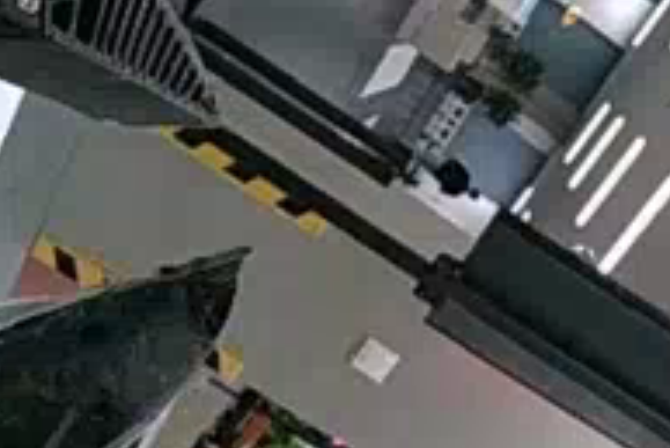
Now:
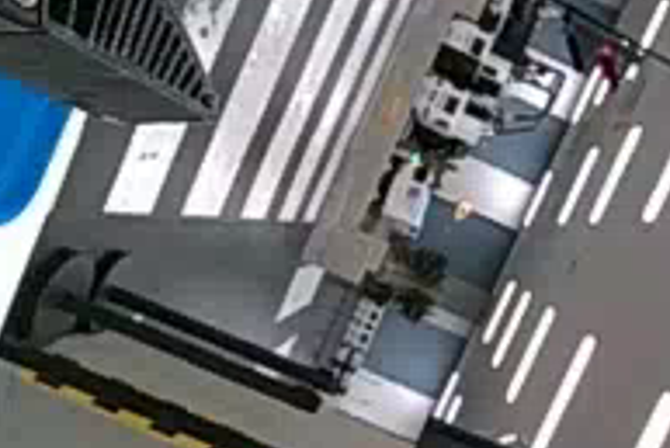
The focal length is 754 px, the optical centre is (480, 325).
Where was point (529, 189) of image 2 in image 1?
[647, 5]
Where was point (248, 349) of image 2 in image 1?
[331, 111]
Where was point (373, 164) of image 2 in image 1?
out of view
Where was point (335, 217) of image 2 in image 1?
out of view
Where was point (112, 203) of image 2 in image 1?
out of view
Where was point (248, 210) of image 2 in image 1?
out of view
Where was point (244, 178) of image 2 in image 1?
out of view
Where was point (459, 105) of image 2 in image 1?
out of view
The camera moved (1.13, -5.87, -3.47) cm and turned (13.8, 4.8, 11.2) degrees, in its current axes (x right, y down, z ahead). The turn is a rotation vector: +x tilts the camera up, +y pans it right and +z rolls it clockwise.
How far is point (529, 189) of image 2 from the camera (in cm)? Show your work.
Same point in image 1: (647, 5)
Lens distortion: small
Corrected for the turn = (647, 5) rotated by (-13.8, -4.8, -11.2) degrees = (530, 187)
Shift in y = 187 - 189 = -2 px, too small to triangulate
Depth ≈ 1072.8 cm
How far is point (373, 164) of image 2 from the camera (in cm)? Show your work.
Same point in image 1: out of view, so can't triangulate
Depth ≈ 637.3 cm
